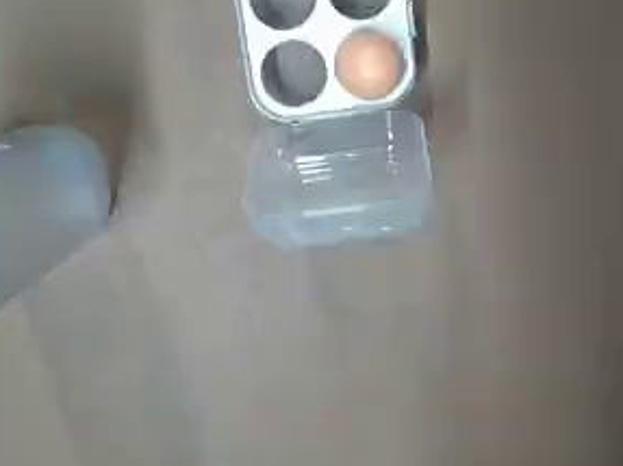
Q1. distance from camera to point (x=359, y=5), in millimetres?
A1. Depth: 519 millimetres.

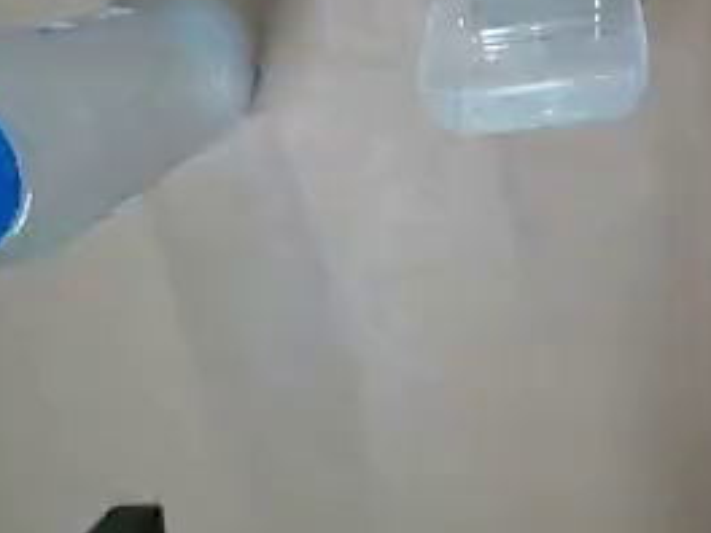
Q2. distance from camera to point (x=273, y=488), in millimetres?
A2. Depth: 667 millimetres.

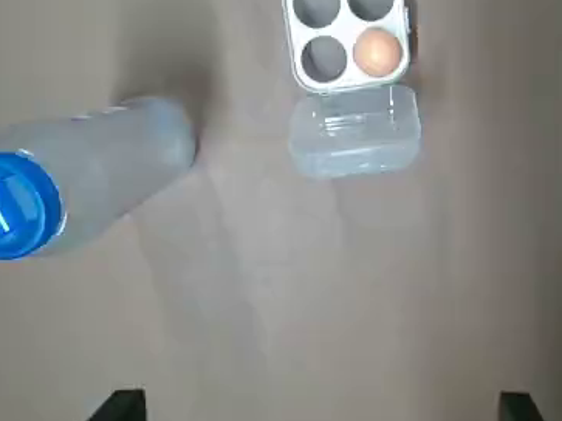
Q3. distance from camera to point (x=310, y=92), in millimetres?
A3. Depth: 550 millimetres.

